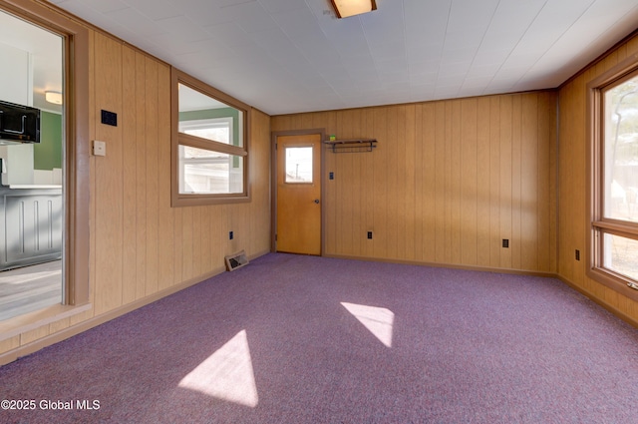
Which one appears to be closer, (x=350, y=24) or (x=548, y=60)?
(x=350, y=24)

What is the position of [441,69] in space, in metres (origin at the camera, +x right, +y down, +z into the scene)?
(1.30, -1.52, 3.13)

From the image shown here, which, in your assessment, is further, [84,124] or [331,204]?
[331,204]

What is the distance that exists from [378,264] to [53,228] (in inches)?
180

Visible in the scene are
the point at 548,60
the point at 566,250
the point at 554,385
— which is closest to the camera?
the point at 554,385

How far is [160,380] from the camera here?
1.64 meters

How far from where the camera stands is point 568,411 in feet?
4.67

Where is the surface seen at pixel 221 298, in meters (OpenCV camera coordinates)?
(-0.97, 0.87, 2.94)

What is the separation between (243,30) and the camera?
2379mm

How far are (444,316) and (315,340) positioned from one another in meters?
1.18

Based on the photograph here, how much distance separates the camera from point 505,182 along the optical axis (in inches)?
153

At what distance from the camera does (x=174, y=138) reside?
3.12 meters

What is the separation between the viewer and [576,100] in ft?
10.5

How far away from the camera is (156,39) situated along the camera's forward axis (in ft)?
8.29

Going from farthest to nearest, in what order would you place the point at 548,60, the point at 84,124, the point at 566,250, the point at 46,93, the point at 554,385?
the point at 46,93, the point at 566,250, the point at 548,60, the point at 84,124, the point at 554,385

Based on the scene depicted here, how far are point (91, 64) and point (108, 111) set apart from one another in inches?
13.8

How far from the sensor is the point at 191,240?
11.1ft

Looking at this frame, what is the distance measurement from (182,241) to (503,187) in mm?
4087

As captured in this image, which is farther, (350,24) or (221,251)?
(221,251)

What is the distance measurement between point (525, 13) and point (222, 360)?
3.19 meters

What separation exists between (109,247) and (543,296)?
13.7 feet

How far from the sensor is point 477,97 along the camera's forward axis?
3.99 m

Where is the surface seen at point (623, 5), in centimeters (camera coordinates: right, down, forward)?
(209, -142, 202)
